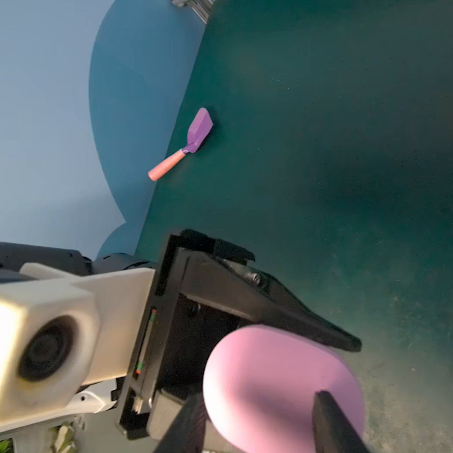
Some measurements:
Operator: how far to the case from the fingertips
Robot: about 1.2 cm
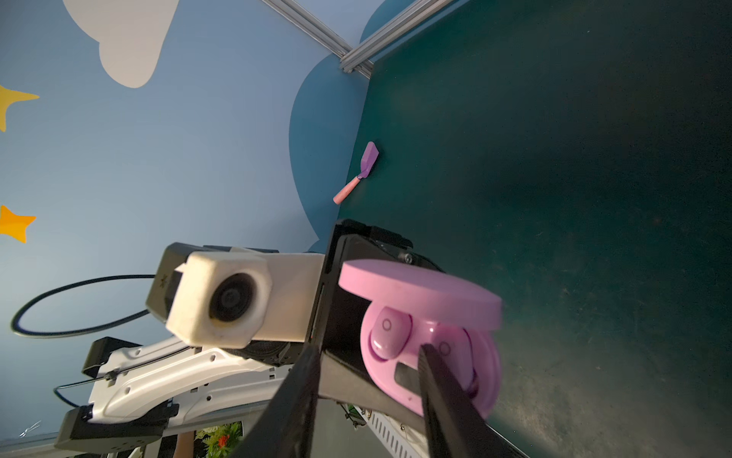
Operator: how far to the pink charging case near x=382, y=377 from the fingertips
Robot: about 1.4 cm
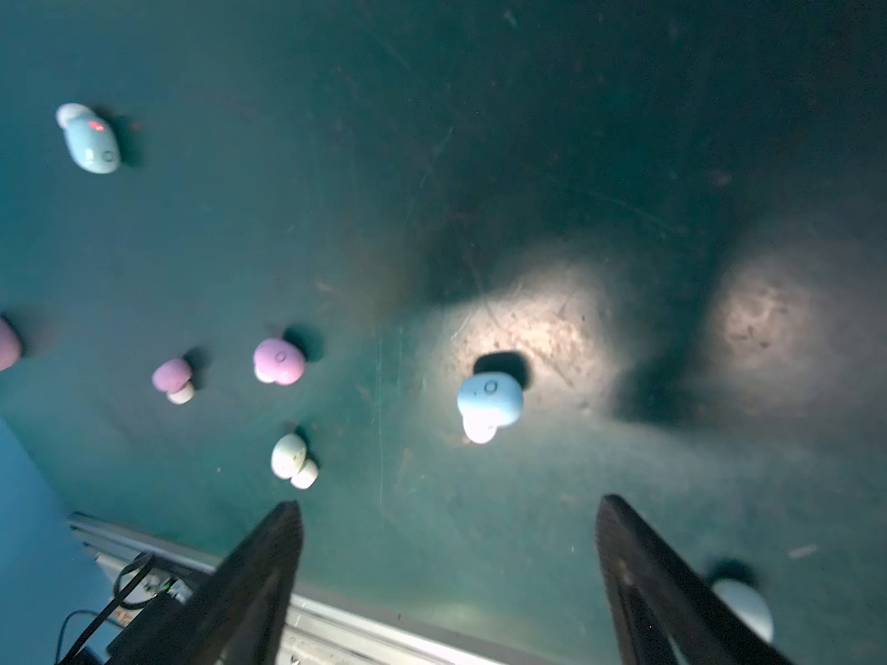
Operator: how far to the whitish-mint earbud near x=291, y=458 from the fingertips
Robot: about 11.4 cm
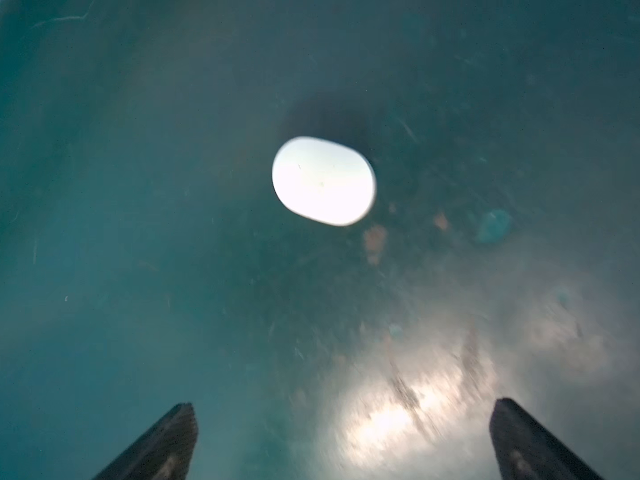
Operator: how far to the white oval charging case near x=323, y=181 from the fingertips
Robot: about 10.7 cm
